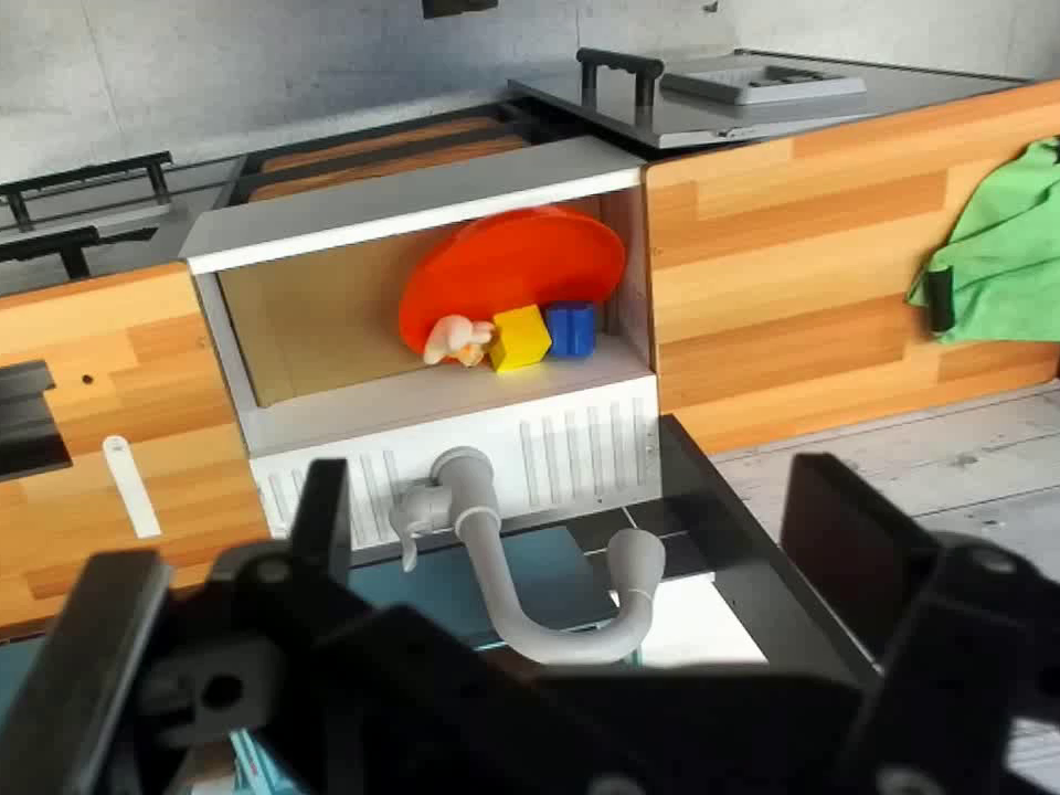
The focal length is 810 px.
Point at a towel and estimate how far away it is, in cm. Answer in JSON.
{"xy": [1041, 260], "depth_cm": 64.8}
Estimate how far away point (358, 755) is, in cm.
9.7
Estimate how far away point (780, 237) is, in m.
0.618
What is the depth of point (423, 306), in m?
0.654
